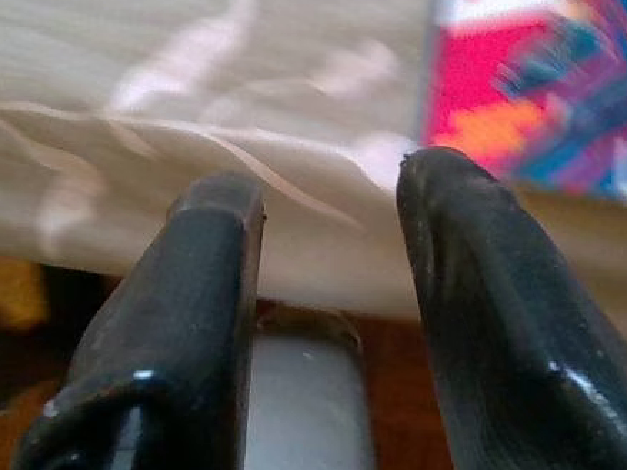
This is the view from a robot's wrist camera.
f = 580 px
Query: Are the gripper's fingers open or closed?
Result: Open, with a gap between
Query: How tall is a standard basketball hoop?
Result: The rim of a standard basketball hoop is 10 feet (about 3.05 metres) above the floor.
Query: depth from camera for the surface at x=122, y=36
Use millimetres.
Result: roughly 206 mm
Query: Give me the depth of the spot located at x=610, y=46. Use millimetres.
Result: roughly 184 mm
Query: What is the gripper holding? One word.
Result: Nothing
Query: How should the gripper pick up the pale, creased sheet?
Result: Pinch its edge gently
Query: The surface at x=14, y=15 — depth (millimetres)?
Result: roughly 208 mm
